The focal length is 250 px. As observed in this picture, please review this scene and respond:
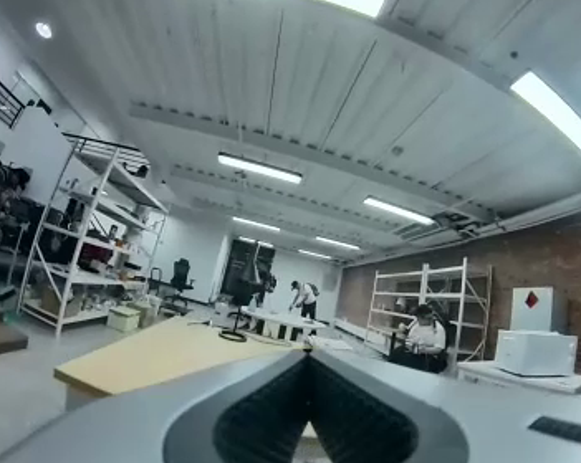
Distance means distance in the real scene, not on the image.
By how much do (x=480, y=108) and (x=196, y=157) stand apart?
447.6 centimetres

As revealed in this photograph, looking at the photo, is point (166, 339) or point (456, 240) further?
point (456, 240)

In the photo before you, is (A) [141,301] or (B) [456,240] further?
(B) [456,240]

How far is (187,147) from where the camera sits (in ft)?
13.758

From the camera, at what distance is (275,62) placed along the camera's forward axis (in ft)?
6.873

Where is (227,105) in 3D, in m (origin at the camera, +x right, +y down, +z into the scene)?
(-0.792, -1.564, 2.864)

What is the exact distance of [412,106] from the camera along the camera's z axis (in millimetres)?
2163

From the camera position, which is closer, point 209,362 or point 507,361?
point 209,362

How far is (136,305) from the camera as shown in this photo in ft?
11.403

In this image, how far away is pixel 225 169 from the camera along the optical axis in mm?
4715

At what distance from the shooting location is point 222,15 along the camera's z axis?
5.525ft

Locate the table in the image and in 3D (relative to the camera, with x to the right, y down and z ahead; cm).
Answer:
[149,357], at (-44.6, 39.9, 69.2)

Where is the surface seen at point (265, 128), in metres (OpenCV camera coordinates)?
(-0.341, -1.382, 3.189)

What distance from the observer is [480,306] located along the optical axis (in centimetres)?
347.3

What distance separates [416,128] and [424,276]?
2998mm

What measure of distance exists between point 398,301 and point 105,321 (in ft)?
17.580

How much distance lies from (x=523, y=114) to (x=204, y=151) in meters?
4.449

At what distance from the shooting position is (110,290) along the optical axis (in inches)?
139.27
